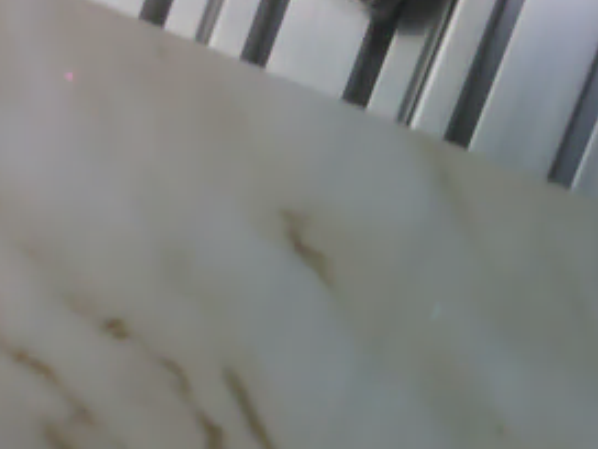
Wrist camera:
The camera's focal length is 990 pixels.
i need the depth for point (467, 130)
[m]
0.355
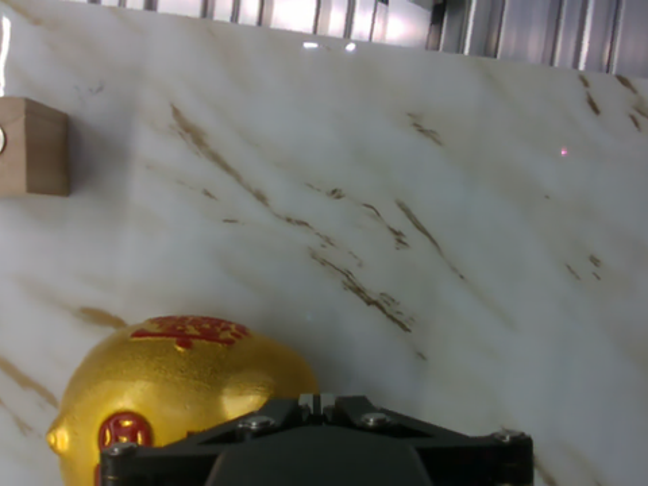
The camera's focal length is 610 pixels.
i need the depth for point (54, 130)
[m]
0.411
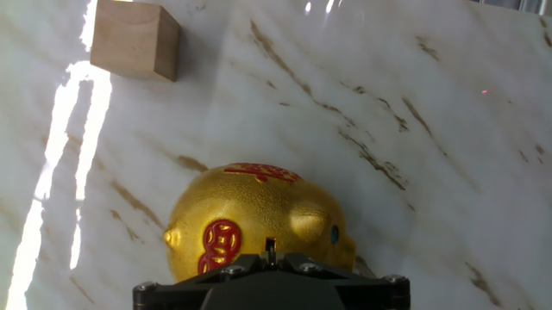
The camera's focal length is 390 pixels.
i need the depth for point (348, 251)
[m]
0.340
